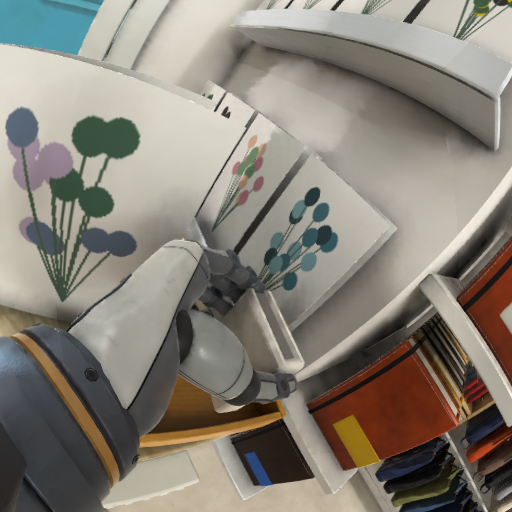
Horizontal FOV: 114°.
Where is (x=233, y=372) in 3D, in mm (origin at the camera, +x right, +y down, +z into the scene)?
(-10, 49, 101)

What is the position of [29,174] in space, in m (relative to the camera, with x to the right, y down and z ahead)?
(-0.157, -0.056, 0.123)

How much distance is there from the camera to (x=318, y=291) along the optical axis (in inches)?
8.33

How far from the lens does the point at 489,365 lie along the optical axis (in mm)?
161

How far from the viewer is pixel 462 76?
103mm

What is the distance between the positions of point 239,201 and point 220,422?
26.1 centimetres

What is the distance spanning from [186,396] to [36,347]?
24.4cm

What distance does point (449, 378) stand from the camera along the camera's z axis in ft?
0.889

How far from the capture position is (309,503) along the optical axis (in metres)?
0.991

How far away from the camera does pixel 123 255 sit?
0.649 feet

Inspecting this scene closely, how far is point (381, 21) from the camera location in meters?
0.143

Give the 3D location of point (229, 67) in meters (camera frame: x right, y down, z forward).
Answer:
(-0.060, -0.429, 0.474)

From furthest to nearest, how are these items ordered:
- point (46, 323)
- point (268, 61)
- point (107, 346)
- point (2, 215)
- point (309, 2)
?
point (268, 61), point (309, 2), point (46, 323), point (2, 215), point (107, 346)

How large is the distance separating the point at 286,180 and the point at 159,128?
18.2 cm

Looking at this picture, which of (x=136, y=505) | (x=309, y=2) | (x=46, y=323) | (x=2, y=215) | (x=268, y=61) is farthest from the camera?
(x=136, y=505)

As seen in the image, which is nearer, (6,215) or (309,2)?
(6,215)

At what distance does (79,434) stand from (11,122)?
0.179m

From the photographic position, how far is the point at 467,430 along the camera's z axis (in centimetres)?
71.1

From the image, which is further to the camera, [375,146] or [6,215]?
[375,146]

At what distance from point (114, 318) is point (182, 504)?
4.373 feet

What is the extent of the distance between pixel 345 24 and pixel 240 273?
0.265 metres

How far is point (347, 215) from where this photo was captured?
19.7 centimetres

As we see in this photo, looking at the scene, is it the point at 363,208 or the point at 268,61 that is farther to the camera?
the point at 268,61
